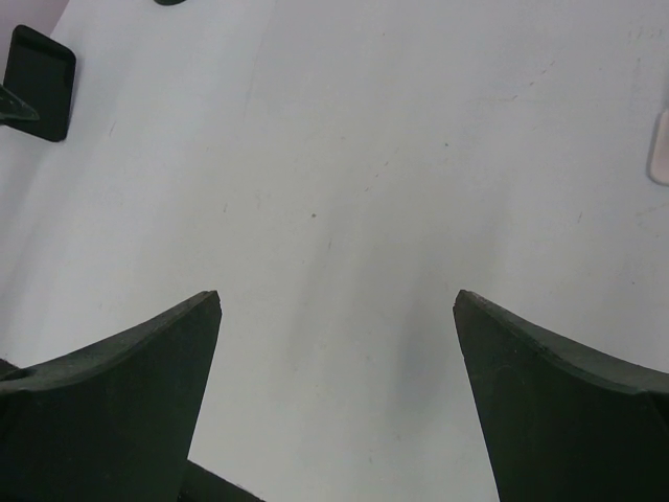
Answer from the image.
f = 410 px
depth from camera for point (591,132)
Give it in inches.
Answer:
Around 13 inches.
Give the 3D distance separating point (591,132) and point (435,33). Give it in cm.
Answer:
I get 19 centimeters.
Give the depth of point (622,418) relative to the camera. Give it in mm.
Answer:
I'd estimate 62 millimeters.
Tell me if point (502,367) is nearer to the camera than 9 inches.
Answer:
yes
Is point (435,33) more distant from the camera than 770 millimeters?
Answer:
no
